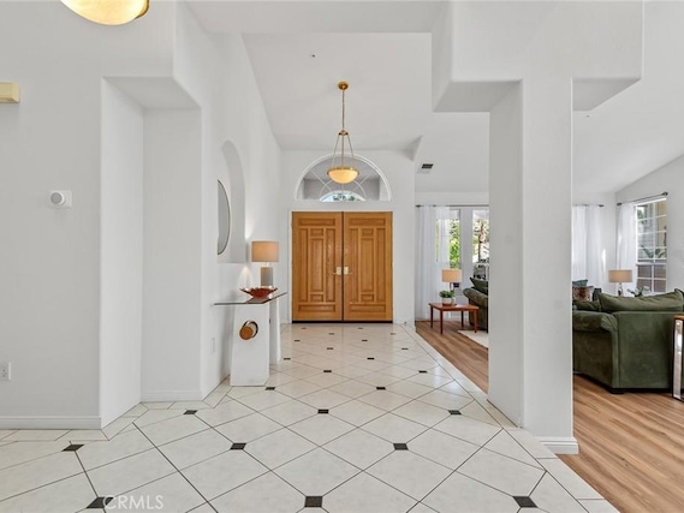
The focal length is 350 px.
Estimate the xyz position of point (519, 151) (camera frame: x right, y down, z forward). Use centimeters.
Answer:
(128, -75, 255)

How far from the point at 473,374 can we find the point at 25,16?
5093mm

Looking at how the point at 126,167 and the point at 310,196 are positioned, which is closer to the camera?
the point at 126,167

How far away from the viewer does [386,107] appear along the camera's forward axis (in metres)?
5.79

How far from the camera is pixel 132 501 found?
1.75 meters

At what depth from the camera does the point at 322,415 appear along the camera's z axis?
277 centimetres

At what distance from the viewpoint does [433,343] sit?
5.75 m

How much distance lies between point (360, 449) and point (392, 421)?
497 millimetres

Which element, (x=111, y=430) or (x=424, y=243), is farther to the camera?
(x=424, y=243)

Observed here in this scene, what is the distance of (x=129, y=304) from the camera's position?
285 centimetres

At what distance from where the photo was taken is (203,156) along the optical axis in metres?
3.09

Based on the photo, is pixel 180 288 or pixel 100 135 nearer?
pixel 100 135

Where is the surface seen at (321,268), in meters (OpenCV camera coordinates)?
(-0.42, 0.24, 7.21)

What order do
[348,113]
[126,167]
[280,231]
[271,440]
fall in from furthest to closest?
[280,231]
[348,113]
[126,167]
[271,440]

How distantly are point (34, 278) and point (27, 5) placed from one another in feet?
6.35

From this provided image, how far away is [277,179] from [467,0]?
476 centimetres

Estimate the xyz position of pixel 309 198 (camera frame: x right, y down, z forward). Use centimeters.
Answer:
(-67, -118, 727)

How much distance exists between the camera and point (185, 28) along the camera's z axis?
270 centimetres

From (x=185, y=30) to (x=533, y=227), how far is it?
298 centimetres

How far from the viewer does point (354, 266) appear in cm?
720

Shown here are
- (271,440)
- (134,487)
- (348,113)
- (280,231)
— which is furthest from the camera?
(280,231)

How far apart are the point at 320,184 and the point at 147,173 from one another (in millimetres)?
4497

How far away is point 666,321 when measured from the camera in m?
3.69
